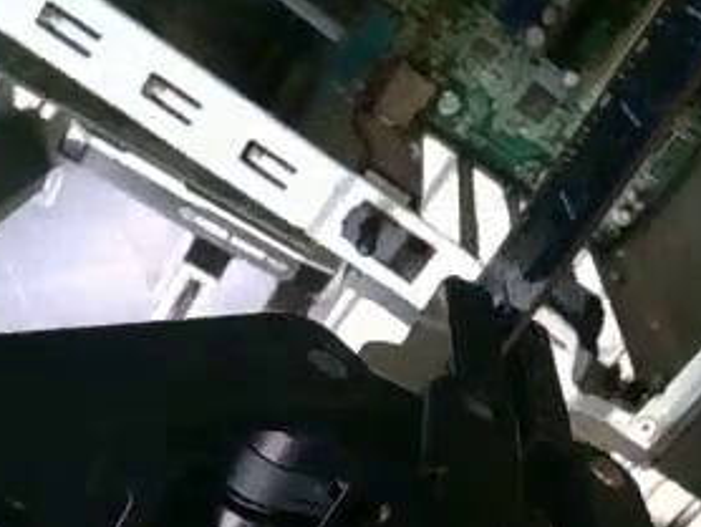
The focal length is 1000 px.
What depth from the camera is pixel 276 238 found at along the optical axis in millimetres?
311

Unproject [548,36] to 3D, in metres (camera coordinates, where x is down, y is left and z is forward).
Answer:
(-0.076, -0.068, 0.344)

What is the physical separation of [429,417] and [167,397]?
0.097 ft

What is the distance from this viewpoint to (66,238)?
15.36 inches

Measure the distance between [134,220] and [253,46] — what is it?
0.588ft

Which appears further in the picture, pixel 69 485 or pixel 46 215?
pixel 46 215

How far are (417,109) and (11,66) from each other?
124 mm

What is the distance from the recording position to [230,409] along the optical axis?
9.8cm

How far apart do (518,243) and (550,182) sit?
0.01 metres

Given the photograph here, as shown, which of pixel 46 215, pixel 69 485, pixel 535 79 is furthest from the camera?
pixel 46 215

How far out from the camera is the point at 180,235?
0.39 meters

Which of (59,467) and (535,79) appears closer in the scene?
(59,467)

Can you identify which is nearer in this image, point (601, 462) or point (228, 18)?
point (601, 462)

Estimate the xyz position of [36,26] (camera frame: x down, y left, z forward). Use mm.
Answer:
(-44, 59, 200)

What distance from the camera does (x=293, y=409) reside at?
10.3 centimetres

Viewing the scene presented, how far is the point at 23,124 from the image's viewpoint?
377 millimetres

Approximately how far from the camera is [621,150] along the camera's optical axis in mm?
143

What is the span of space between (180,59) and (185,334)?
4.11 inches

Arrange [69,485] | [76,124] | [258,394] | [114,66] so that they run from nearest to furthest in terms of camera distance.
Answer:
1. [69,485]
2. [258,394]
3. [114,66]
4. [76,124]

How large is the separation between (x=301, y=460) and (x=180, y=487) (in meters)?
0.01

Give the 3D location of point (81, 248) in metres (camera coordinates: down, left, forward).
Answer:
(-0.005, 0.101, 0.391)

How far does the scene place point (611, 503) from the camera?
0.361 ft

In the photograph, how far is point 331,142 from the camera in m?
0.24
